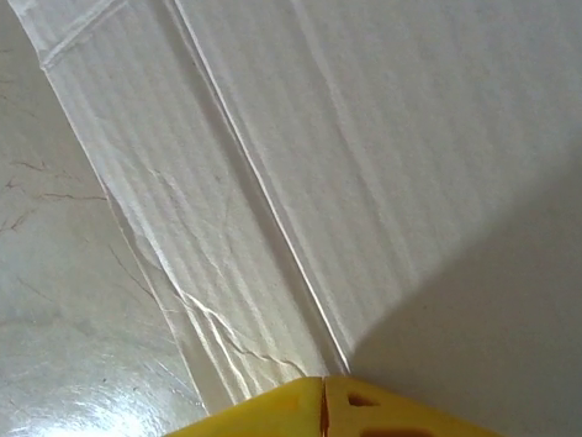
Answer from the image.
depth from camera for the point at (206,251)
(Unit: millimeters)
98 mm or so.
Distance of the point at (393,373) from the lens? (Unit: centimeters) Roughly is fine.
Its depth is about 9 cm.
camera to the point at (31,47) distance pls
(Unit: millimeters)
Estimated at 103 mm.
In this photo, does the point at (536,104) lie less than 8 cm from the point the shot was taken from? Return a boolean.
true
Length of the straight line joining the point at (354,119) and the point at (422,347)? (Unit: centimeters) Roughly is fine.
That's roughly 4 cm.
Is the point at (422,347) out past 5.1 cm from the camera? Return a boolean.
true
